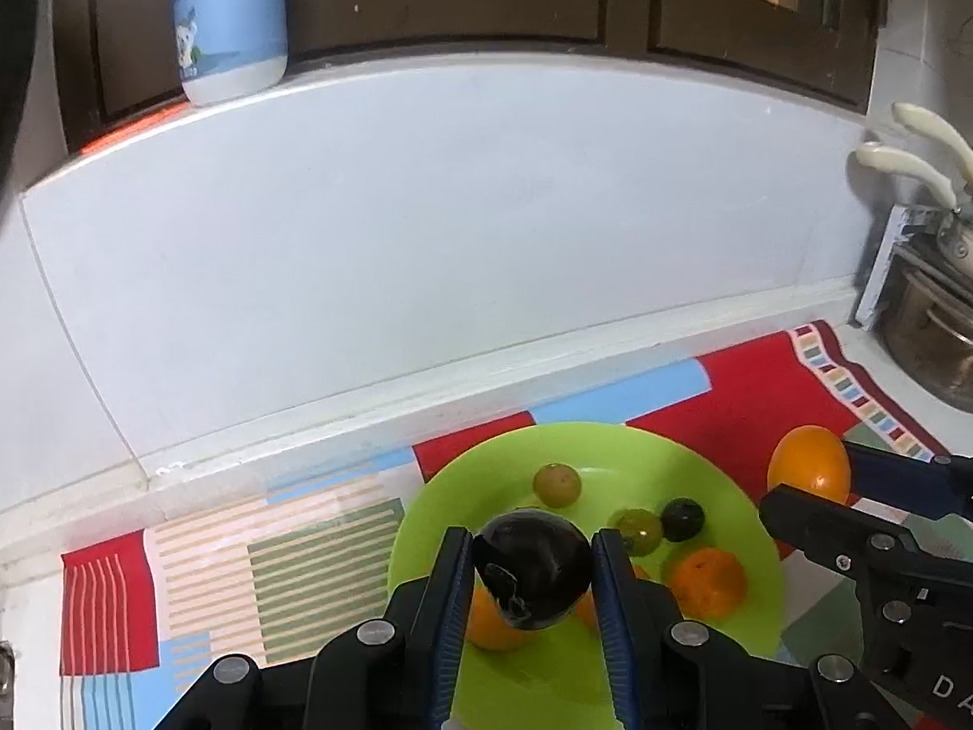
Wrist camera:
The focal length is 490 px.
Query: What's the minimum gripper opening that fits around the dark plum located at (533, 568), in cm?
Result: Approximately 2.6 cm.
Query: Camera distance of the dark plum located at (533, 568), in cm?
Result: Approximately 10.5 cm.
